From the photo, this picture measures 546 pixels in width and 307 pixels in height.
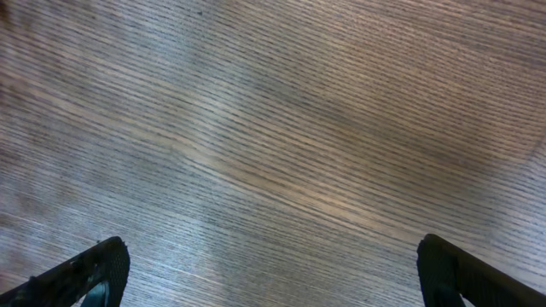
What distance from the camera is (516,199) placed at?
0.134 meters

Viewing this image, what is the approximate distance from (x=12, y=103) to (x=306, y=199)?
163 millimetres

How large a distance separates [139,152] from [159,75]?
0.041 m

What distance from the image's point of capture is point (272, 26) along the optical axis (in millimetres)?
131

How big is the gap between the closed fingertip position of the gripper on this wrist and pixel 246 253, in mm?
58

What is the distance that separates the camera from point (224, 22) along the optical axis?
13.2 cm

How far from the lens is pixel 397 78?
0.130m

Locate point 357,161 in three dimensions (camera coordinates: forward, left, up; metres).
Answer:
(0.137, -0.041, -0.004)

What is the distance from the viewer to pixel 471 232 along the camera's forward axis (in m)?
0.138

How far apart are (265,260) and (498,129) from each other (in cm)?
13.2

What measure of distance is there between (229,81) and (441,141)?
0.107 meters

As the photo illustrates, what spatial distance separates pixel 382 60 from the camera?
0.426 ft

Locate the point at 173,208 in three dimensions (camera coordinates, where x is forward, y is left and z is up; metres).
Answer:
(0.147, 0.054, -0.029)

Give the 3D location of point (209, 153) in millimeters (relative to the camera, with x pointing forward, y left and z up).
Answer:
(142, 33, 1)

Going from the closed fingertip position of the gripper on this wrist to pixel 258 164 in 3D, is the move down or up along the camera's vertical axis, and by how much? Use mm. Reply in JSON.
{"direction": "up", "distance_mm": 29}

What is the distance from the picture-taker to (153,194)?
0.483ft

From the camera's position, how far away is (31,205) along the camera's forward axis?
0.502 ft

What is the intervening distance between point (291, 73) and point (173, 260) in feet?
0.386

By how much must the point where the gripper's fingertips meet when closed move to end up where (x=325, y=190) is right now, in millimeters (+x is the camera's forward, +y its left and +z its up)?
(45, -27, 15)

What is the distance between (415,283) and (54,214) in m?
0.200

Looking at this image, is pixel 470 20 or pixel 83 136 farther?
pixel 83 136

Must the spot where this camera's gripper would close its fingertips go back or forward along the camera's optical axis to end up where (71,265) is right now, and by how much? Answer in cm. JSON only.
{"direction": "back", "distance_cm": 2.3}

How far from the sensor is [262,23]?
0.430 ft
